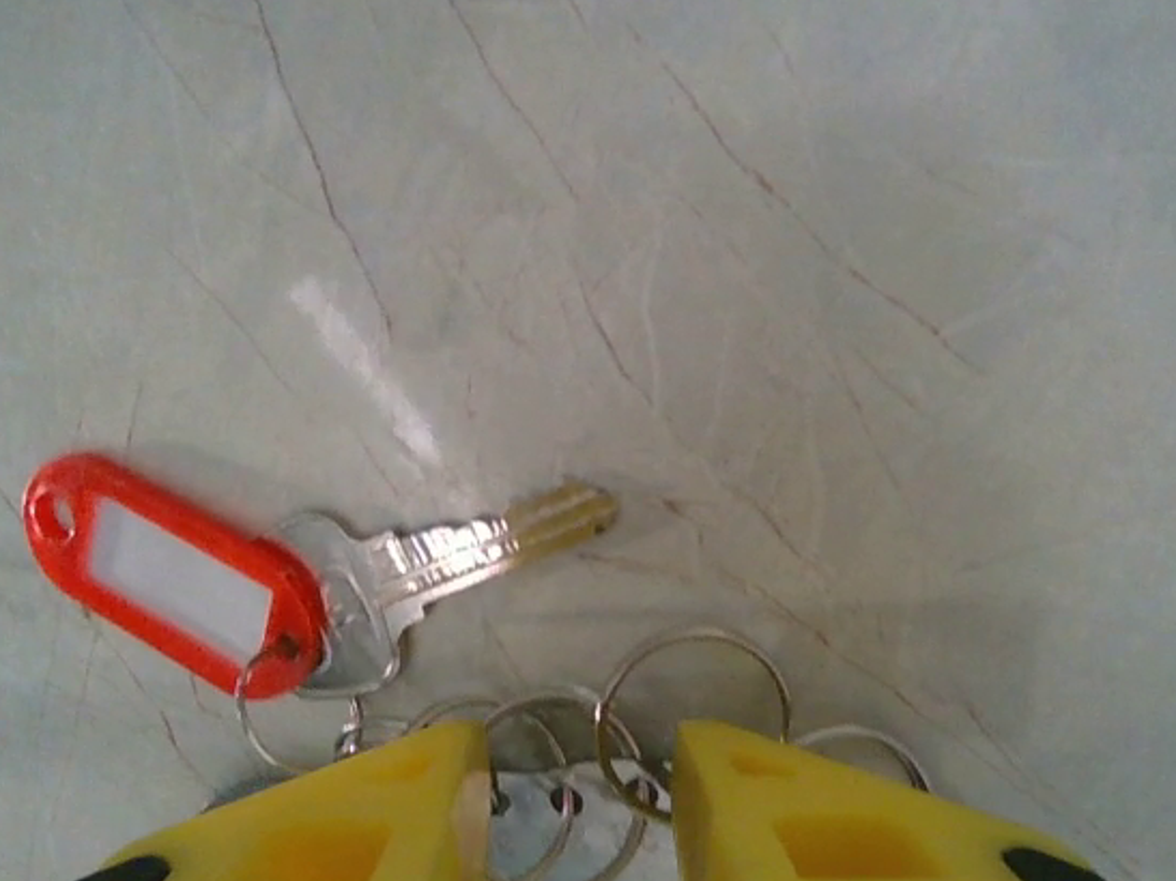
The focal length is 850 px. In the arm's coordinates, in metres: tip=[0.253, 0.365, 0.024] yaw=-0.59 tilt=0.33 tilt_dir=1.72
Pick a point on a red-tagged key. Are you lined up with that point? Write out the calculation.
Red-tagged key: pixel (218, 596)
Spot straight below the gripper: (599, 708)
Gap right in the image ~ -0.054 m
Gap up in the image ~ 0.010 m
Image right, in the arm's axes = (cos(yaw), sin(yaw)) = (cos(-0.59), sin(-0.59)) = (0.831, -0.556)
Image up, in the arm's axes = (-sin(yaw), cos(yaw)) = (0.556, 0.831)
Move = gap right * image right + gap up * image up = -0.054 * (0.831, -0.556) + 0.010 * (0.556, 0.831) = (-0.039, 0.038) m
Goal = tip + move = (0.253, 0.365) + (-0.039, 0.038) = (0.214, 0.403) m
Length of the move = sqrt((-0.039)**2 + 0.038**2) = 0.054 m
Lined up (within 0.02 m)? 0.054 >= 0.02, so no
